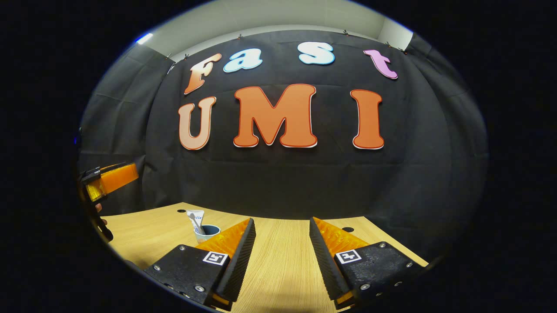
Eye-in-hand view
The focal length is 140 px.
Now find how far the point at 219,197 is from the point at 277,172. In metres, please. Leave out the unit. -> 0.351
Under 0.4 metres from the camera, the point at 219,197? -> no
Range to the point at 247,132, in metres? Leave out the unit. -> 0.600
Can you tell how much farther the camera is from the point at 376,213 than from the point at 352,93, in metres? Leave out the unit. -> 0.071
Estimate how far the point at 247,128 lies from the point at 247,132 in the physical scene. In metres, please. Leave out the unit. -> 0.023
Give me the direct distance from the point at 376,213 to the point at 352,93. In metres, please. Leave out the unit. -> 0.641
